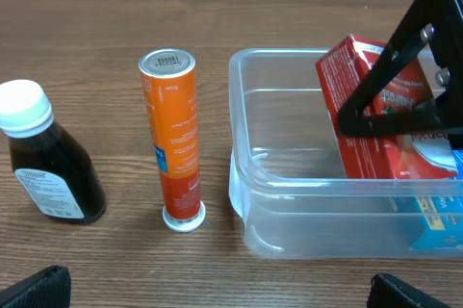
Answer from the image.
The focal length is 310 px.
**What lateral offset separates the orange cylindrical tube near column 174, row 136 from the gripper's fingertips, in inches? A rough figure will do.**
1 to the left

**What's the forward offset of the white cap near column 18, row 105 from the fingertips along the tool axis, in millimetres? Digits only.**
96

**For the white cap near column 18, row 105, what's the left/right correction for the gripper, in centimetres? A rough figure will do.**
11 to the left

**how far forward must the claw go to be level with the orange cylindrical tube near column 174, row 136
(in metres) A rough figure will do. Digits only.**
0.09

